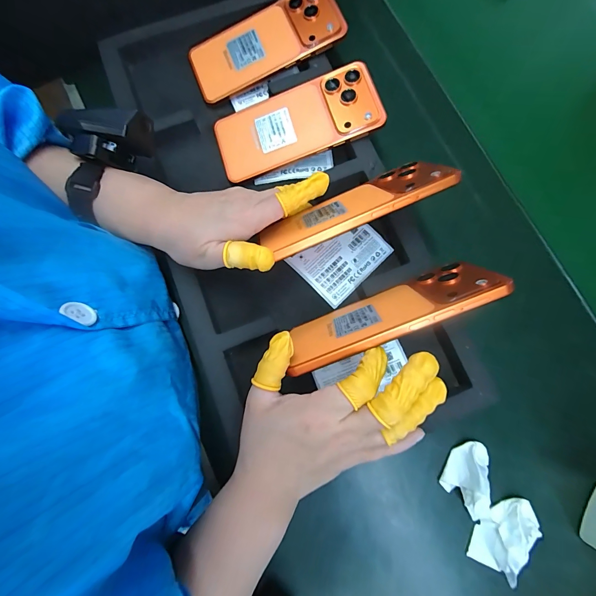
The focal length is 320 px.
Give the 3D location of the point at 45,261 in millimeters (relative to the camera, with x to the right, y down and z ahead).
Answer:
(-159, -23, 199)

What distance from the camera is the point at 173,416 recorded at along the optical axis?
211mm

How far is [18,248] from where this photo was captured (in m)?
0.189

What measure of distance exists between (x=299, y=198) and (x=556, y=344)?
0.278 m

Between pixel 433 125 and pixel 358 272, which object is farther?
pixel 433 125

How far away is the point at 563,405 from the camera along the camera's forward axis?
285mm

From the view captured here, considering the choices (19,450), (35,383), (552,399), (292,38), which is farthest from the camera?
(292,38)

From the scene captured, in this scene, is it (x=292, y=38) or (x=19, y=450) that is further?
(x=292, y=38)

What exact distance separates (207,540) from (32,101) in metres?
0.344

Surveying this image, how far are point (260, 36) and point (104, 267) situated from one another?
298 mm

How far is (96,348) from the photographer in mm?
195

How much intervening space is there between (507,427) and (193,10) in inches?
20.81

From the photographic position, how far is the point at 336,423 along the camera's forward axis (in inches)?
7.61

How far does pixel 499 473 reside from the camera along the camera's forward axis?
0.897 feet

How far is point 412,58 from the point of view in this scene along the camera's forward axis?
0.373m

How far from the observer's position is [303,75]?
0.332 metres

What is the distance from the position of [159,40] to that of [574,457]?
0.582m

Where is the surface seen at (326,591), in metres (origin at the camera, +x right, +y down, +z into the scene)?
(0.024, 0.245, 0.265)

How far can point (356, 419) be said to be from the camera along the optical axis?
0.192m

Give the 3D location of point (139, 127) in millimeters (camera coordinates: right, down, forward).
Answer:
(-126, -135, 252)

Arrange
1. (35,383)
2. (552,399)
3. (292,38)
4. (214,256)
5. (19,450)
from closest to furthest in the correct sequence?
(19,450)
(35,383)
(214,256)
(552,399)
(292,38)

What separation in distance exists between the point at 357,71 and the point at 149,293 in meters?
0.285

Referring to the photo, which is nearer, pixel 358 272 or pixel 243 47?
pixel 358 272
